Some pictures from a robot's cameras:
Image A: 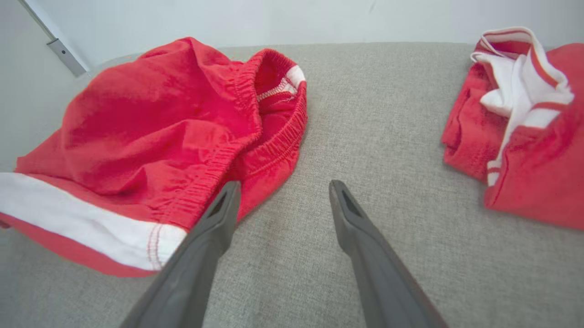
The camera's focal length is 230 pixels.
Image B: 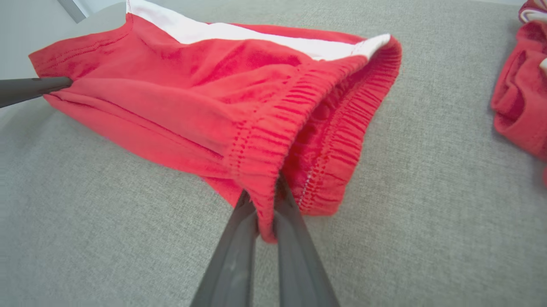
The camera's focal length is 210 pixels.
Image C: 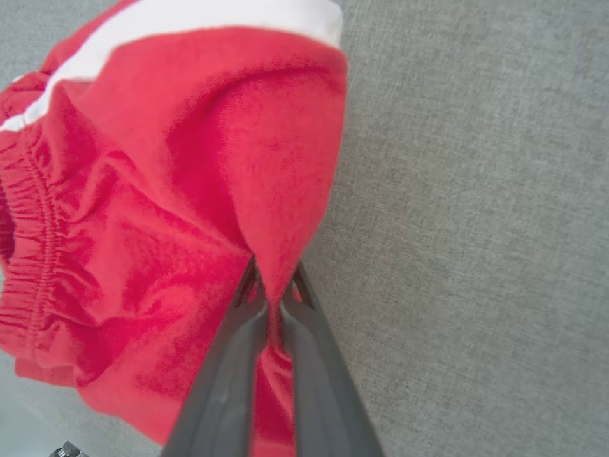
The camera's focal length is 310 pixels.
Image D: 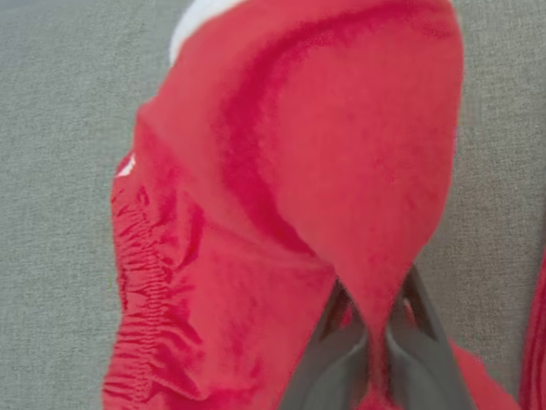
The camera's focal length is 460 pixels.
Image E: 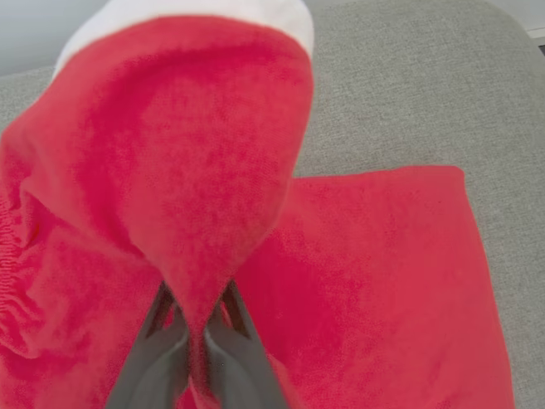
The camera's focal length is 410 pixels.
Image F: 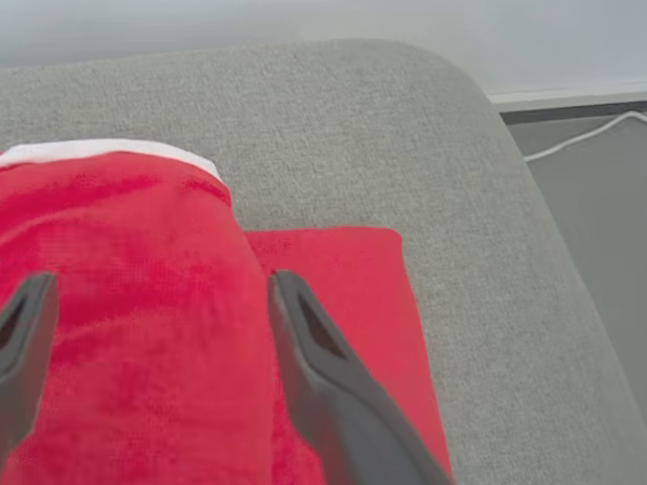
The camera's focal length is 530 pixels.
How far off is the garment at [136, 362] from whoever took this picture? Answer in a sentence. Measured from the camera, the garment at [136, 362] is 16 cm away.
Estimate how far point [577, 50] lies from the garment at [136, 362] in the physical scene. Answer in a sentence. A straight line from the garment at [136, 362] to point [577, 50] would be 64 cm long.
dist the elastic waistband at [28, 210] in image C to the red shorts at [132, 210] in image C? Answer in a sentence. The direct distance between the elastic waistband at [28, 210] in image C and the red shorts at [132, 210] in image C works out to 4 cm.
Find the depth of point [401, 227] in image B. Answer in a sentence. Looking through the camera, point [401, 227] in image B is about 10 cm away.
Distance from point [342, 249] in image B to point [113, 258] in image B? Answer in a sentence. Measured in 3D, the distance from point [113, 258] in image B to point [342, 249] in image B is 13 cm.
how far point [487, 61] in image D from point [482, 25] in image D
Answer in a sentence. Taking depth into account, point [487, 61] in image D and point [482, 25] in image D are 2 cm apart.
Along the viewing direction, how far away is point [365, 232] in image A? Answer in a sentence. Looking through the camera, point [365, 232] in image A is about 8 cm away.
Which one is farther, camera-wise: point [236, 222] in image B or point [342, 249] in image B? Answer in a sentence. For point [236, 222] in image B versus point [342, 249] in image B, the deeper object is point [342, 249] in image B.
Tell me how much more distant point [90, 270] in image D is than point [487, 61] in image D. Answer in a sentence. Measured from the camera, point [90, 270] in image D sits behind point [487, 61] in image D by 5 cm.
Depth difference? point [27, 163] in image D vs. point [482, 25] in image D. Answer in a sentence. The depth of point [27, 163] in image D minus the depth of point [482, 25] in image D comes out to 8 cm.
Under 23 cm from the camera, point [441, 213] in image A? yes
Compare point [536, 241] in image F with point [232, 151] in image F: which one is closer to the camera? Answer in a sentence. Point [536, 241] in image F and point [232, 151] in image F differ in depth, and the closer of them is point [232, 151] in image F.
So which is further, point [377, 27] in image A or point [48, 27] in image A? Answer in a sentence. Comparing point [48, 27] in image A and point [377, 27] in image A, the more distant object is point [48, 27] in image A.
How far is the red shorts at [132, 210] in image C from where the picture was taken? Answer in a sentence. Judging by eye, the red shorts at [132, 210] in image C is 10 cm from the camera.
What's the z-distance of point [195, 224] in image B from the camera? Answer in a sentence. Measured from the camera, point [195, 224] in image B is 12 cm away.
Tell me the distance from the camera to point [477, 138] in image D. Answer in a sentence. Point [477, 138] in image D has a depth from the camera of 18 cm.
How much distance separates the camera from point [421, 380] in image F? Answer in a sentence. Point [421, 380] in image F is at a depth of 25 cm.
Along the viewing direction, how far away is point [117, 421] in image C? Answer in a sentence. Along the camera's viewing axis, point [117, 421] in image C is 17 cm out.
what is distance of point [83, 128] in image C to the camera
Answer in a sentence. The range from the camera to point [83, 128] in image C is 10 cm.
